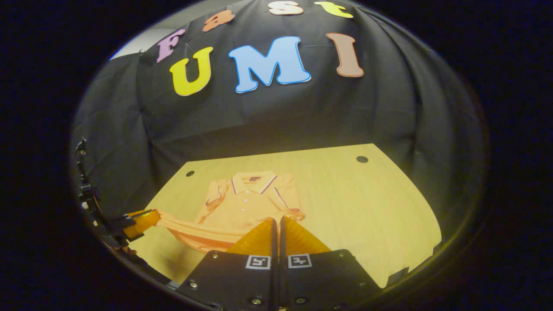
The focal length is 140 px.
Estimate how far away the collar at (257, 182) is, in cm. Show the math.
Physical size ≈ 15.1 cm
Opposite edges: (232, 184), (272, 181)
Size in the image = √((272 - 232)² + (184 - 181)²) = 40 px
Distance from the camera = focal length · physical size / size in the image = 140 · 15.1 / 40 = 52.9 cm
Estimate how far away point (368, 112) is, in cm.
53.6
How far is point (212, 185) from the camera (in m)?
0.49
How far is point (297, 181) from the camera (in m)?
0.47
